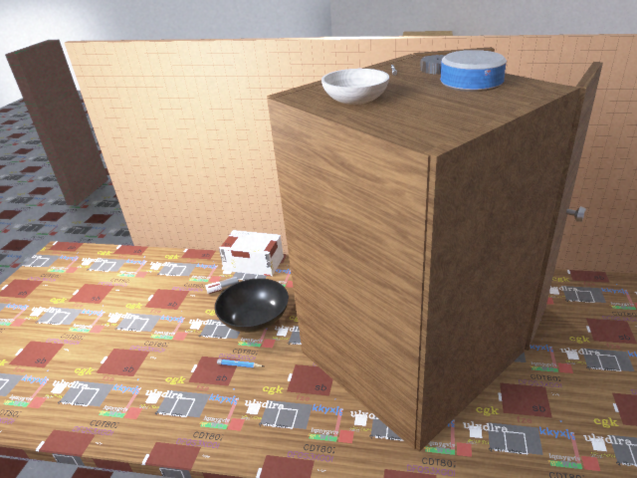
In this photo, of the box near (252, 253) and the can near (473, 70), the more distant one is the box.
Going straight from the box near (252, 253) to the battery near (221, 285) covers 9.7 centimetres.
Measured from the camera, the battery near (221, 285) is 110.8 centimetres away.
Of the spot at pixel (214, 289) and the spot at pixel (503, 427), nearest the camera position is the spot at pixel (503, 427).
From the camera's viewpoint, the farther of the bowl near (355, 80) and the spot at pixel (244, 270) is the spot at pixel (244, 270).
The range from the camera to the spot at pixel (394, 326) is 65.4 centimetres.
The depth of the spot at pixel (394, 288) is 61.9 centimetres.
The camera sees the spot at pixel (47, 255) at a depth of 130.1 centimetres.
